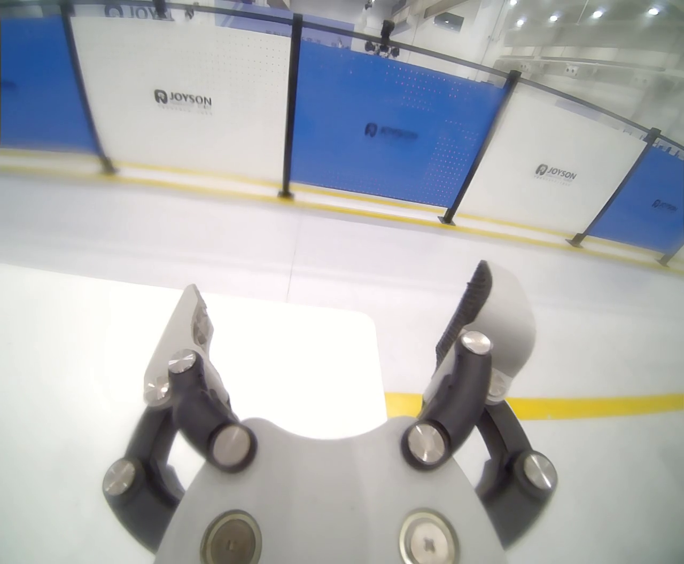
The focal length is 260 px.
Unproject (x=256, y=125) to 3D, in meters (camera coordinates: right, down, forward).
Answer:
(-0.597, -1.078, 1.853)

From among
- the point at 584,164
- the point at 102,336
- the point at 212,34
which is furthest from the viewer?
the point at 584,164

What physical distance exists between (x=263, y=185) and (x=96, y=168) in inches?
52.61

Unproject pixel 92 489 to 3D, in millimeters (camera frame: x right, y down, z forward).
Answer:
(-268, 237, 251)

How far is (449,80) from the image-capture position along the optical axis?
5.487ft

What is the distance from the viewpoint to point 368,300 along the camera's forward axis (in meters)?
1.443

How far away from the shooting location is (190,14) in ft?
4.688

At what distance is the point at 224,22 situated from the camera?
1469mm

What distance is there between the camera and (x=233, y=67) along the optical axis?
5.315 feet

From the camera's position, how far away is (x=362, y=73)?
5.427 ft

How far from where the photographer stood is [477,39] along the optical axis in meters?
1.781

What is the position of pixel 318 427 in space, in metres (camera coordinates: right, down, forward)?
(-0.026, 0.208, 0.342)

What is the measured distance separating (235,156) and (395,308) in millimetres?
1674

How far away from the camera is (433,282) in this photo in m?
1.646

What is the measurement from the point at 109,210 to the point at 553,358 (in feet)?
9.403

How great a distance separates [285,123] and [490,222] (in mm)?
1987

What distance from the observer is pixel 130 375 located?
35.0 centimetres

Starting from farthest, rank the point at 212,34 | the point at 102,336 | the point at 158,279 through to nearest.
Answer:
1. the point at 212,34
2. the point at 158,279
3. the point at 102,336

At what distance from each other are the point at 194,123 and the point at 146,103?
0.345 metres

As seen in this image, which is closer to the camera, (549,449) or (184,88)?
(549,449)

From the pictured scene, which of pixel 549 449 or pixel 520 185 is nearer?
pixel 549 449

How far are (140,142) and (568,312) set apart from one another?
11.016 ft

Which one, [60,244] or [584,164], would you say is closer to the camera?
[60,244]
